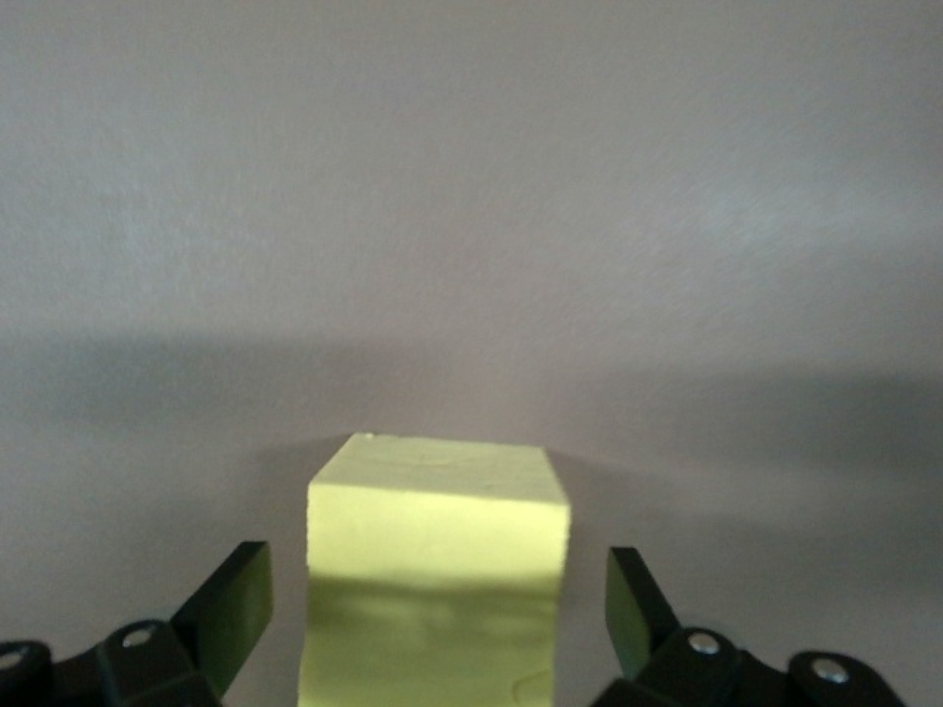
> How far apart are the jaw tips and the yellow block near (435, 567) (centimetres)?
3.5
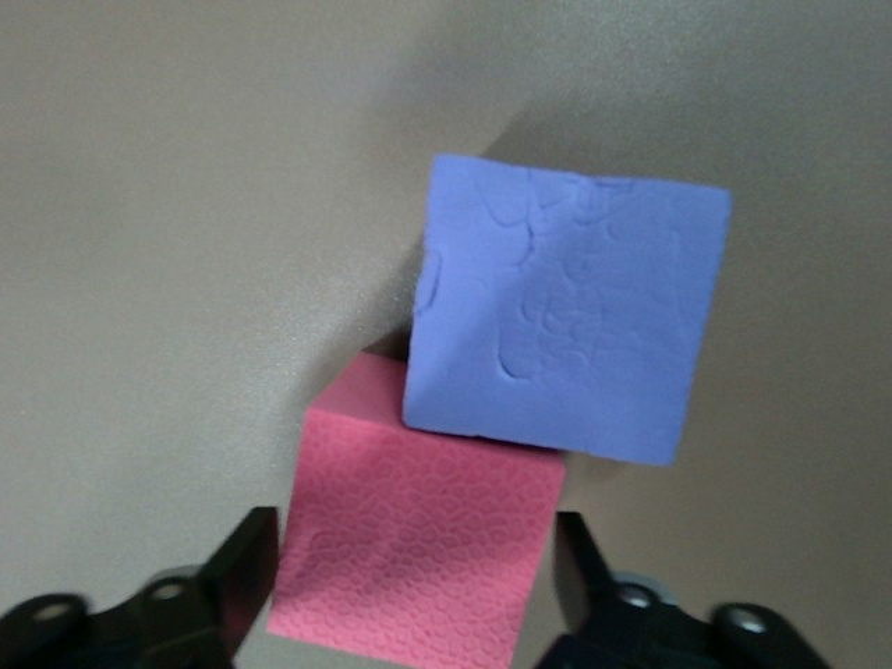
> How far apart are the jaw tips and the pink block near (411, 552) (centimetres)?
4.2
